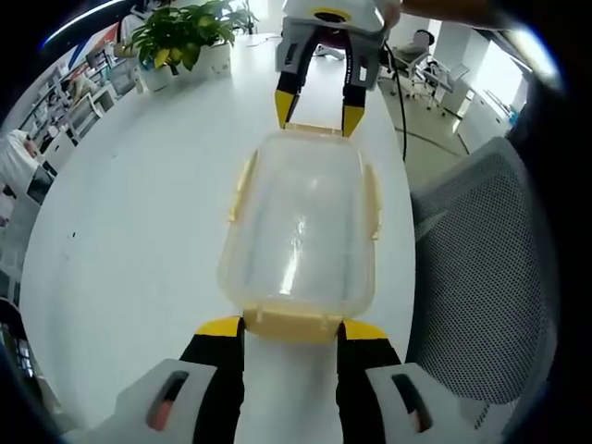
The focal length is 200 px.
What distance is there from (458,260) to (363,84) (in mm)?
226

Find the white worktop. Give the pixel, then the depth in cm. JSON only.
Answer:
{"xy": [139, 203], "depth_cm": 23.6}

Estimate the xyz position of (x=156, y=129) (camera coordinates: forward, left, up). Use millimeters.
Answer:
(325, 312, 227)

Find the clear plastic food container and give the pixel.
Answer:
(301, 231)

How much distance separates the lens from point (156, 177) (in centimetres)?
25.9

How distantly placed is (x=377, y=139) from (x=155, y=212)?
379 millimetres

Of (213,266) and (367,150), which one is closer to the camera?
(213,266)

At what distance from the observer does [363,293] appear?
0.186 metres

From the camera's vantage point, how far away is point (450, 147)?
68.00 inches

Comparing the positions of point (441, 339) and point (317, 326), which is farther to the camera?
point (441, 339)

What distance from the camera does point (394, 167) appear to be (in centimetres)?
26.9

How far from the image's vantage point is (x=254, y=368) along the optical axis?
0.154m

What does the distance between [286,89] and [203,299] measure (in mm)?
233

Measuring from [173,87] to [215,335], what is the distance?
2.500ft

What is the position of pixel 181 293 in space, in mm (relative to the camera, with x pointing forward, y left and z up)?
(184, 124, -72)

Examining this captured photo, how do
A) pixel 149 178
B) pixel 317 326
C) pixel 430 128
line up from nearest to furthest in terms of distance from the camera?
pixel 317 326, pixel 149 178, pixel 430 128

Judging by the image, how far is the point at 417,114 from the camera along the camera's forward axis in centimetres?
197.5

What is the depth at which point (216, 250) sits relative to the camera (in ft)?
0.682

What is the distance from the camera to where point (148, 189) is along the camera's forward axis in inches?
9.77
